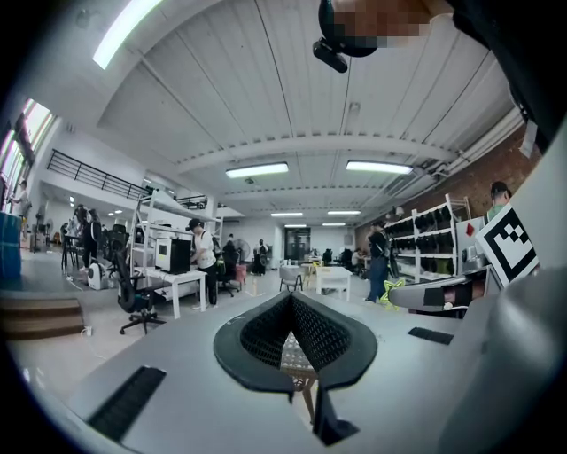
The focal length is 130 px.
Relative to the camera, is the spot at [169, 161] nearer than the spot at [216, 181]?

yep

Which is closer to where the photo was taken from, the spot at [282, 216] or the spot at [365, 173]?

the spot at [365, 173]

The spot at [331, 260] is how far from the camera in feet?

18.1 ft

